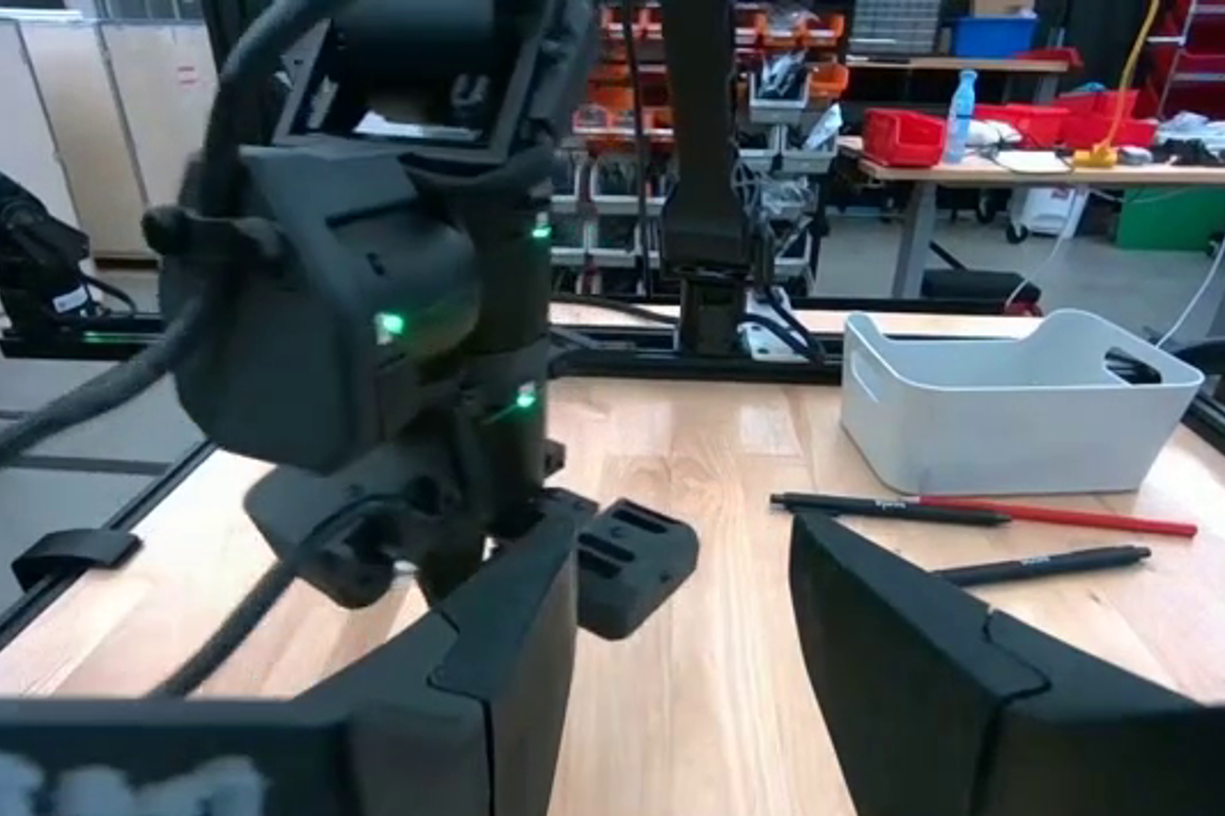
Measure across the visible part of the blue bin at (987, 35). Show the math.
Actual span ≈ 39.0 cm
Edge pixels: (954, 36), (1033, 36)
Span in pixels = 1033 − 954 = 79 px
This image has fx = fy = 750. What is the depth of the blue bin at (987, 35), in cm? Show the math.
Distance from the camera = focal length × actual span ÷ span in pixels = 750 × 39.0 ÷ 79 = 370.3 cm
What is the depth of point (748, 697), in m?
0.336
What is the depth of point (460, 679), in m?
0.061
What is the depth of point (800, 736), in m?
0.317
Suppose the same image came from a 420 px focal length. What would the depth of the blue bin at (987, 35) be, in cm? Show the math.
Distance from the camera = focal length × actual span ÷ span in pixels = 420 × 39.0 ÷ 79 = 207.3 cm
